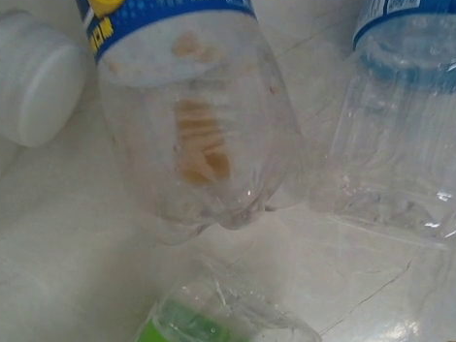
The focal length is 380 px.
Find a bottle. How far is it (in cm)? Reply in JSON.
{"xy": [201, 118], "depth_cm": 11.1}
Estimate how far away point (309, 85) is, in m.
0.174
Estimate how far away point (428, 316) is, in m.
0.190
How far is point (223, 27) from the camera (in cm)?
11.3
